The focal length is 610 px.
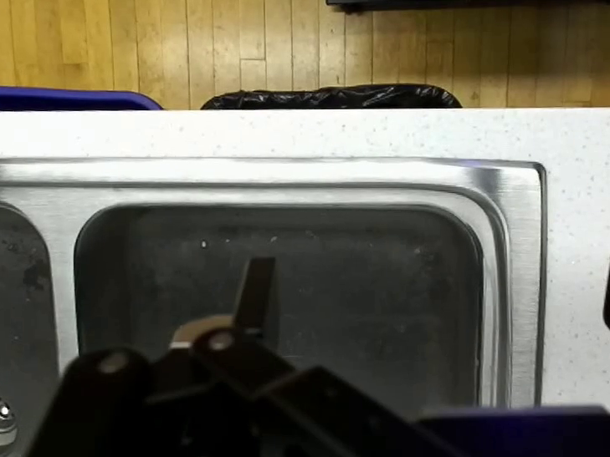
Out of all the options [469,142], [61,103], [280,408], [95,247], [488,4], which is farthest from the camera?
[488,4]

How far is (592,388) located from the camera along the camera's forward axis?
508 millimetres

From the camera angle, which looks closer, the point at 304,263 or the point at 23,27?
the point at 304,263

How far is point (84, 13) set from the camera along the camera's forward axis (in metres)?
1.388

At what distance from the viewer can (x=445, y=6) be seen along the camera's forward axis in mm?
1275

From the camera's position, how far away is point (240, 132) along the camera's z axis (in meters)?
0.462

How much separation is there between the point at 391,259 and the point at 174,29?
0.963 m

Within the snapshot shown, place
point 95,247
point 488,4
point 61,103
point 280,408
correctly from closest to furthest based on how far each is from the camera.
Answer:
point 280,408
point 95,247
point 61,103
point 488,4

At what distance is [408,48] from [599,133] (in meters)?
0.911

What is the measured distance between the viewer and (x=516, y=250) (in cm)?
48.1

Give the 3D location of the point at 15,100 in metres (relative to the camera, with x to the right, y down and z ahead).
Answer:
(-0.395, -0.176, 0.852)

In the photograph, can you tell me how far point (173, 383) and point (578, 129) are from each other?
1.400 ft

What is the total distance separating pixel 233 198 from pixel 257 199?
0.064ft

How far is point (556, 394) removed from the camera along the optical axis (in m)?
0.513

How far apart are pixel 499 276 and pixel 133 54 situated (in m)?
1.133

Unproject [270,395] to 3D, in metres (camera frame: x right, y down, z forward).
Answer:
(-0.005, 0.026, 0.094)

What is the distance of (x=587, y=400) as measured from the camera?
1.675 ft

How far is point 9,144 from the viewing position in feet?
1.663

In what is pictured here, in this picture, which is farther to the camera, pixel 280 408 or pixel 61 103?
pixel 61 103

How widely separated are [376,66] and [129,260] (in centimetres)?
85.7

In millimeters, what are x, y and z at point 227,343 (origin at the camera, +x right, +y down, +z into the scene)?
(-15, 22, 116)

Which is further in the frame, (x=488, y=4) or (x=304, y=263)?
(x=488, y=4)

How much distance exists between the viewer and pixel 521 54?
1.290 m
